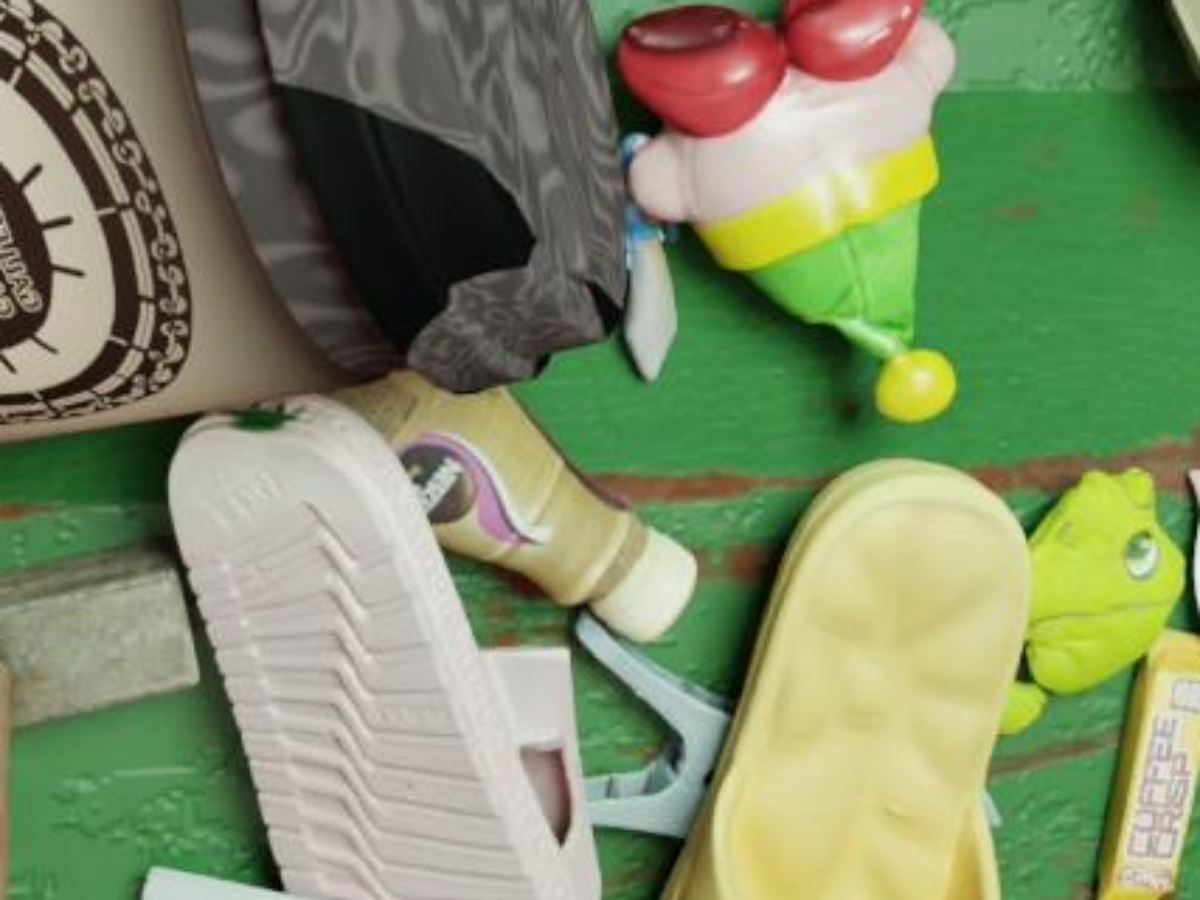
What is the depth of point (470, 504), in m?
0.750
